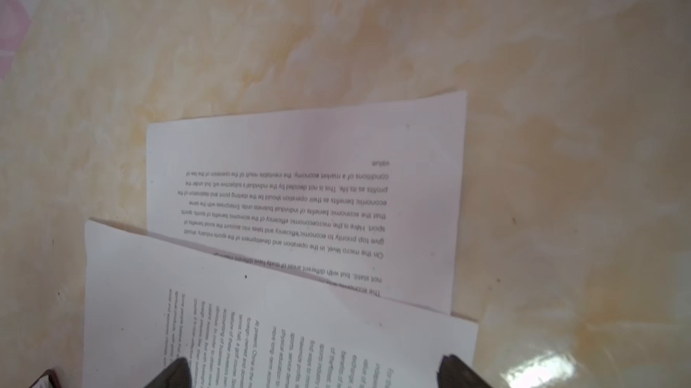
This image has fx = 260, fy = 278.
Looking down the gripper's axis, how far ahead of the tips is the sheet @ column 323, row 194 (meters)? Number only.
0.078

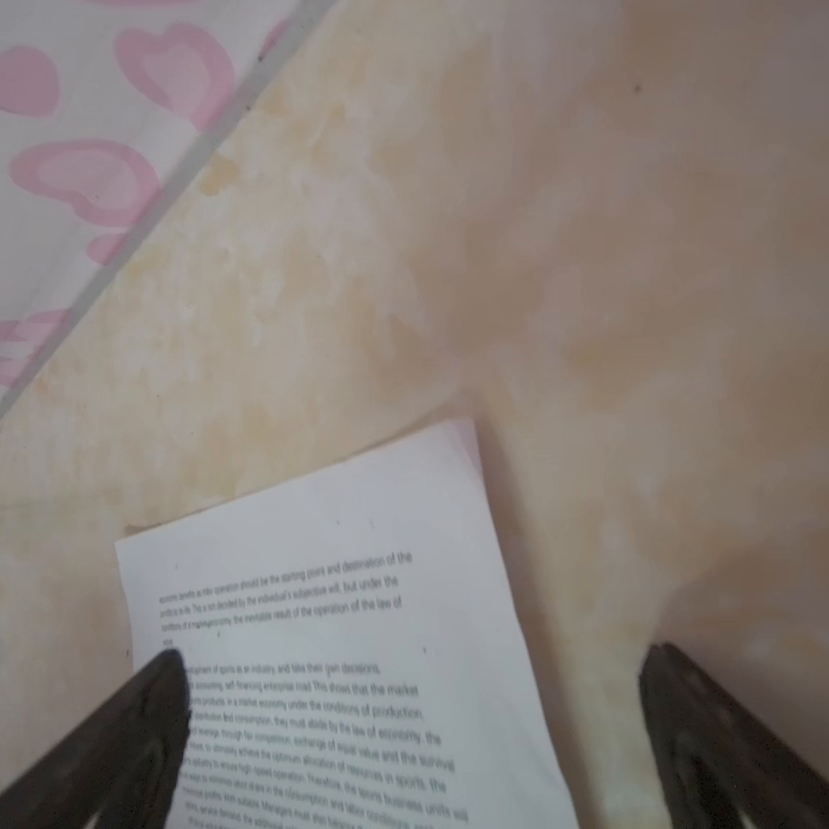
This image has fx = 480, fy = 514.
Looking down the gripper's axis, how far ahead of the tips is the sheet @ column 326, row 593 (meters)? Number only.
0.051

